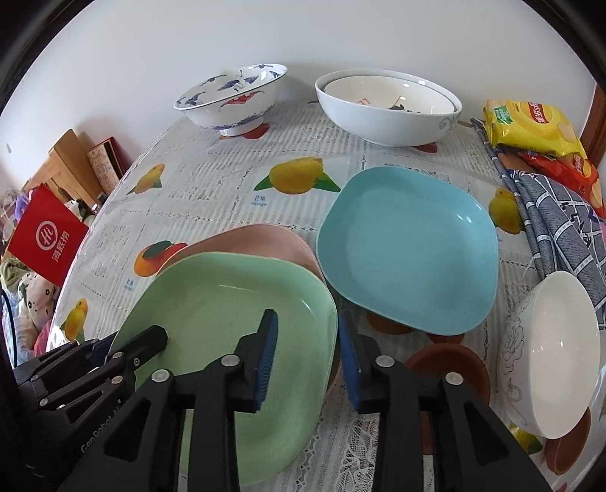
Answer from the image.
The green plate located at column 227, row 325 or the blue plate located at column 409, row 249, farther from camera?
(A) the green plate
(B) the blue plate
(B) the blue plate

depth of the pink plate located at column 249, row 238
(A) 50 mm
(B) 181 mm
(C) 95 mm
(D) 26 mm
(B) 181 mm

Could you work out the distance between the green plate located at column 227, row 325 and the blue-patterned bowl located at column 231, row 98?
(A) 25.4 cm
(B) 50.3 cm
(A) 25.4 cm

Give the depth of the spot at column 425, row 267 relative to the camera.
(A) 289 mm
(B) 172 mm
(B) 172 mm

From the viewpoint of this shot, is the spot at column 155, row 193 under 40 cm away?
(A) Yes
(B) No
(A) Yes

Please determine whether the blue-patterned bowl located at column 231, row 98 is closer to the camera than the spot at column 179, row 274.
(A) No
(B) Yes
(A) No

